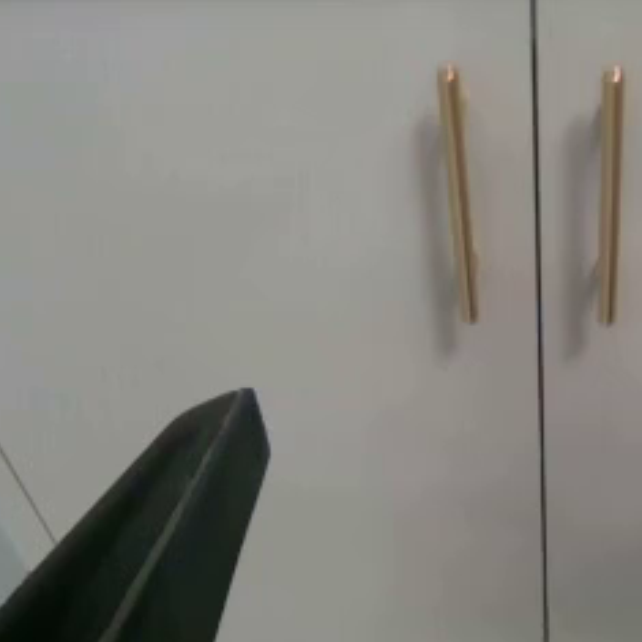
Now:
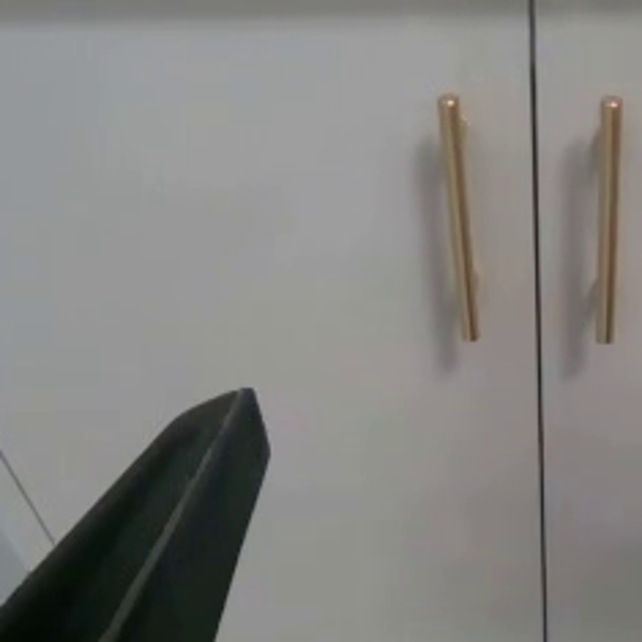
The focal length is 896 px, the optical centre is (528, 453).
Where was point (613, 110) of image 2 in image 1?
[615, 84]
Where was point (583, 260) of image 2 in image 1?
[584, 243]
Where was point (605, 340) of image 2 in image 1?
[606, 324]
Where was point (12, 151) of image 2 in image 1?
[6, 130]
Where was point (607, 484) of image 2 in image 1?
[609, 473]
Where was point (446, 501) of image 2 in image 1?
[446, 490]
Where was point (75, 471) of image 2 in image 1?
[71, 459]
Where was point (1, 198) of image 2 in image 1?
out of view
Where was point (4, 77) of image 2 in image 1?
out of view
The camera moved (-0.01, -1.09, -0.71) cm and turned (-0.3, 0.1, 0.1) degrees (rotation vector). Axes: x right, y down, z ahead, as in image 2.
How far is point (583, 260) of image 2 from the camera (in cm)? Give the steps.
Same point in image 1: (584, 243)
Lens distortion: small
Without the rotation = (584, 243) rotated by (0.3, -0.1, -0.1) degrees = (582, 238)
Shift in y = 238 − 260 = -22 px
Pixels from centre = 238 − 453 = -215 px
Depth = (focal length × move down − pixels from centre × move ahead) ÷ shift = (896 × (-1.09) − (-215) × (-0.71)) ÷ (-22) = (-976.64 − 152.65) ÷ (-22) = -1129.29 ÷ (-22) = 51.3 cm
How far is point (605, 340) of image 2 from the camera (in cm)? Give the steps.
Same point in image 1: (606, 324)
Lens distortion: small
Without the rotation = (606, 324) rotated by (0.3, -0.1, -0.1) degrees = (604, 319)
Shift in y = 319 − 340 = -21 px
Pixels from centre = 319 − 453 = -134 px
Depth = (focal length × move down − pixels from centre × move ahead) ÷ shift = (896 × (-1.09) − (-134) × (-0.71)) ÷ (-21) = (-976.64 − 95.14) ÷ (-21) = -1071.78 ÷ (-21) = 51.0 cm
